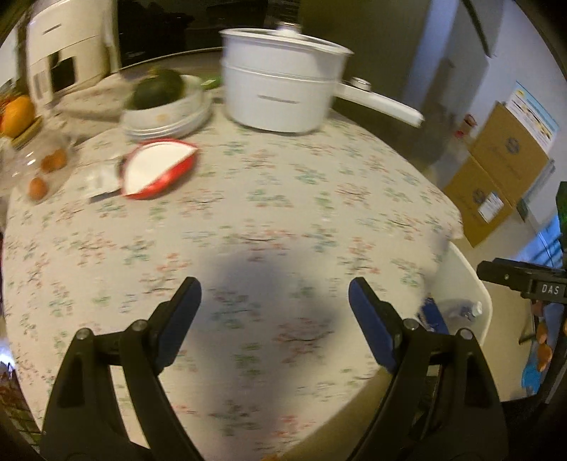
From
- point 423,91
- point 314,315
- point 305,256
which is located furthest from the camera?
point 423,91

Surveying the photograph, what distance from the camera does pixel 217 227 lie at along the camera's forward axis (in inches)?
9.55

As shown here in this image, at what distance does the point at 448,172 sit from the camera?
104.8 cm

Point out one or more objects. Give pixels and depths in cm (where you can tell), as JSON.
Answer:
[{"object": "white pot", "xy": [280, 96], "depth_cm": 29.8}, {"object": "red-and-white wrapper", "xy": [158, 172]}, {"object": "white appliance", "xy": [60, 46]}, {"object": "dark green fruit", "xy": [160, 90], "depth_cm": 26.3}]

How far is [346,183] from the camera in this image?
1.041 feet

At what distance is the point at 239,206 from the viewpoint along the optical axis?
264mm

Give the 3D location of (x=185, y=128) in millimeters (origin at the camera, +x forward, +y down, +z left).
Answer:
(312, -156, 145)

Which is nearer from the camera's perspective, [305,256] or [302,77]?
[305,256]

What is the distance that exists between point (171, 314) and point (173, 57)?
52.0 cm

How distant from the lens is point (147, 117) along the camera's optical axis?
266 mm

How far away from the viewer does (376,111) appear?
0.518 meters

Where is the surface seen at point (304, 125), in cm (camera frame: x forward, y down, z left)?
(35.9, -17.4, -5.3)

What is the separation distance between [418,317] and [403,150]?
20.82 inches

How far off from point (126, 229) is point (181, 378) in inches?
7.03

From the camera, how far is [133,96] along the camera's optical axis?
10.39 inches

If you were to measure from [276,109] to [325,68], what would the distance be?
105mm

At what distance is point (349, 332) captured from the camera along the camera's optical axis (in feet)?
0.613

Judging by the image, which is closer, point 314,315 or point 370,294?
point 370,294
